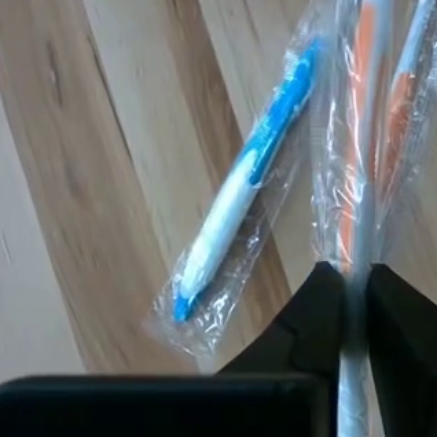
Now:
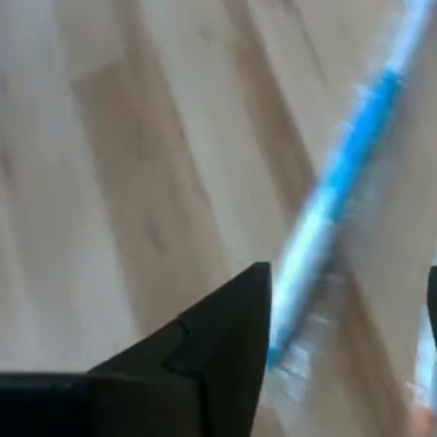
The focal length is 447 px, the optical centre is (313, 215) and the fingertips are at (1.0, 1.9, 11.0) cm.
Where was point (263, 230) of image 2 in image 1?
[185, 185]
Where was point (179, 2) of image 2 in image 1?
out of view
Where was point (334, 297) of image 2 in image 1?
[248, 254]
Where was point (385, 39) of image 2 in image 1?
[321, 6]
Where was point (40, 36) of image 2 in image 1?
out of view
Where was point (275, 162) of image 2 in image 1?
[202, 120]
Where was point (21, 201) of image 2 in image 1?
out of view
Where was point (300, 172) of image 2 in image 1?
[226, 132]
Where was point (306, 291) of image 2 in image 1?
[222, 250]
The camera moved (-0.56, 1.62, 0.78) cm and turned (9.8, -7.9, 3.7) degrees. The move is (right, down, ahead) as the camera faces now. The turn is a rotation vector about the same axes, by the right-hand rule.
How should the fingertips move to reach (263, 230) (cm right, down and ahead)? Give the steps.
In image 1: (185, 185)
Lens distortion: small
Without the rotation = (185, 185) rotated by (-9.8, 7.9, -3.7) degrees = (250, 268)
Disparity in y = 268 - 230 = 38 px
Pixels from centre = 268 - 215 = 53 px
Depth = (focal length * move down - pixels from centre * move ahead) / disparity = (447 * 1.62 - 53 * 0.78) / 38 = (724.14 - 41.34) / 38 = 682.8 / 38 = 18.0 cm
Right of the camera = (x - centre x) * depth / focal length = (263 - 313) * 18.0 / 447 = -2.0 cm
Down from the camera = (y - centre y) * depth / focal length = (230 - 215) * 18.0 / 447 = 0.6 cm
Offset = (right, down, depth) - fingertips = (-2.0, 0.6, 18.0) - (1.0, 1.9, 11.0) = (-3.0, -1.3, 7.0) cm
Would closing now pinch that exact spot? no
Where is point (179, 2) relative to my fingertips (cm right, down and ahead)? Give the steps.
In image 1: out of view, so can't triangulate
Depth by eye ~ 19.7 cm
Right of the camera = (x - centre x) * depth / focal length = (179 - 313) * 19.7 / 447 = -5.9 cm
Down from the camera = (y - centre y) * depth / focal length = (2 - 215) * 19.7 / 447 = -9.4 cm
Offset = (right, down, depth) - fingertips = (-5.9, -9.4, 19.7) - (1.0, 1.9, 11.0) = (-6.9, -11.3, 8.7) cm
Would closing now pinch that exact spot? no
